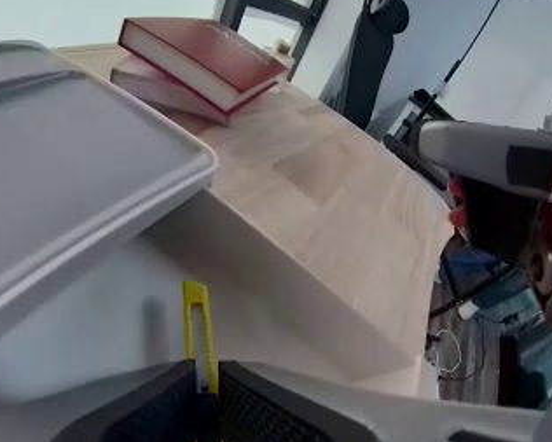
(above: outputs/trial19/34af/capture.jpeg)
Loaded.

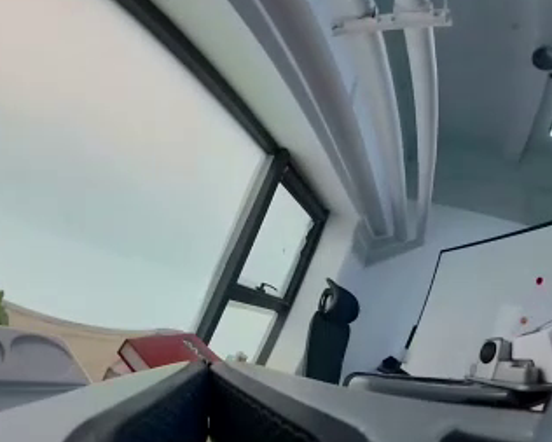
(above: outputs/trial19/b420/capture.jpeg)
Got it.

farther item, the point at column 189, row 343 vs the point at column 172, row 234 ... The point at column 172, row 234
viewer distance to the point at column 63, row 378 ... 20.9 cm
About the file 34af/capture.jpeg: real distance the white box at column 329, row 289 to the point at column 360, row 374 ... 7.1 cm
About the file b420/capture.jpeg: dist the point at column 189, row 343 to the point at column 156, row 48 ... 105.1 cm
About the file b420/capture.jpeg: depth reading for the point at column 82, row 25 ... 60.5 cm
